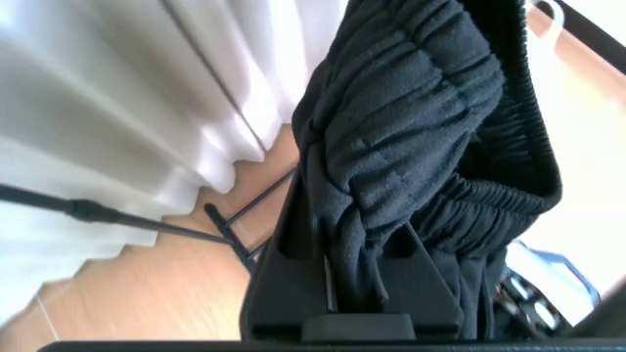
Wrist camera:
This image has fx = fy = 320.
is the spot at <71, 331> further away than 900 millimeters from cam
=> Yes
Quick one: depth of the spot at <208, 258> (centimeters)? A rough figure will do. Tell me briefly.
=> The camera is separated from the spot at <208, 258> by 131 centimeters.
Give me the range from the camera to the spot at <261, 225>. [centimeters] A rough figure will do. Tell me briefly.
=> The distance between the lens and the spot at <261, 225> is 133 centimeters.
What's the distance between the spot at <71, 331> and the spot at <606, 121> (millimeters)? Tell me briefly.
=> The Euclidean distance from the spot at <71, 331> to the spot at <606, 121> measures 2362 millimeters.
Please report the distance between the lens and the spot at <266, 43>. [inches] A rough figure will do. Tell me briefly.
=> Looking through the camera, the spot at <266, 43> is about 36 inches away.
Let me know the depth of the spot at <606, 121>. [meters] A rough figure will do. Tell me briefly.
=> The spot at <606, 121> appears at a camera distance of 1.31 meters.
